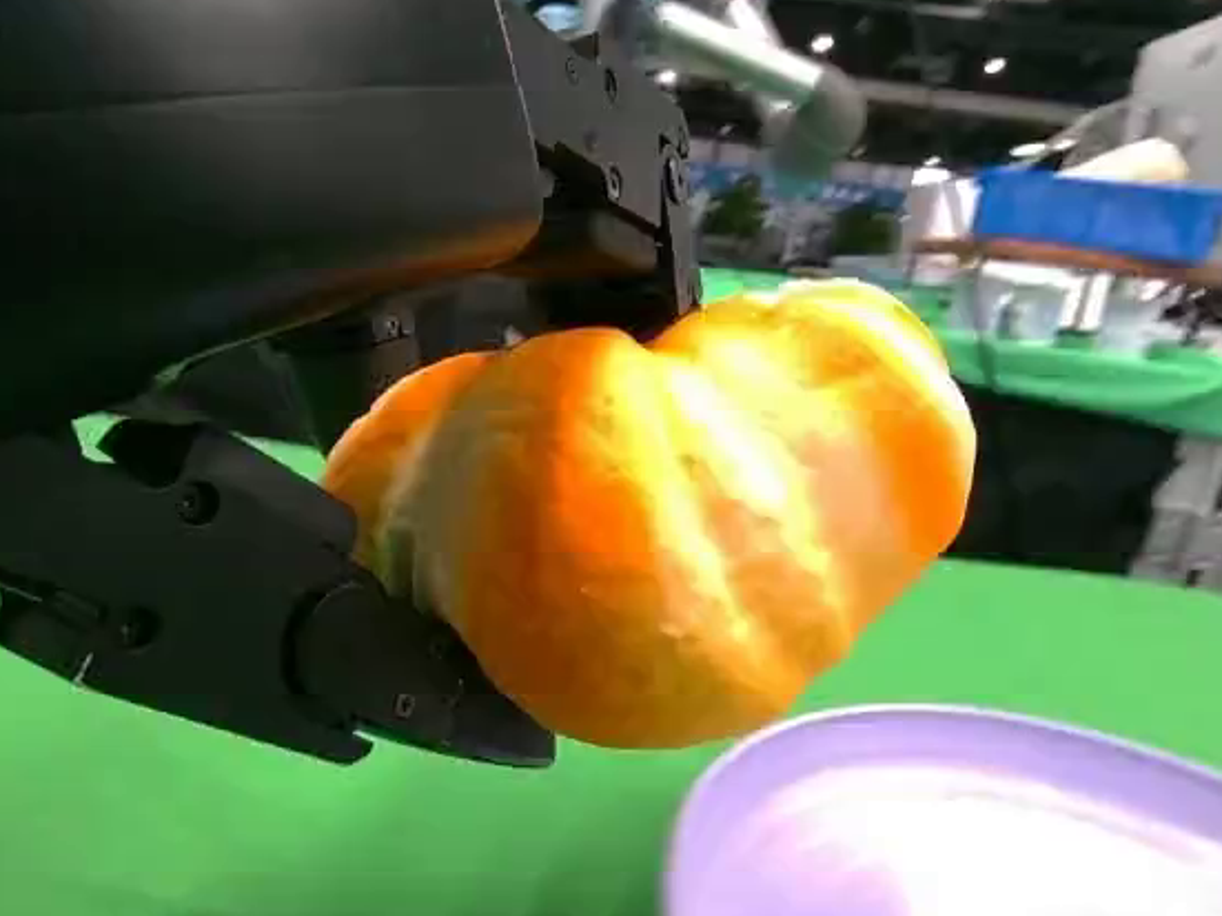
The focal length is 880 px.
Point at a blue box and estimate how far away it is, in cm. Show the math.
Pixel: (1172, 225)
Edge pixels: (1097, 249), (1106, 183)
Span in pixels = sqrt((1106 - 1097)**2 + (249 - 183)**2) = 67 px
Actual span ~ 6.9 cm
Depth = focal length * actual span / span in pixels = 880 * 6.9 / 67 = 90.6 cm
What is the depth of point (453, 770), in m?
0.248
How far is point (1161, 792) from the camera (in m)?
0.240
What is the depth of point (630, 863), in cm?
21.9
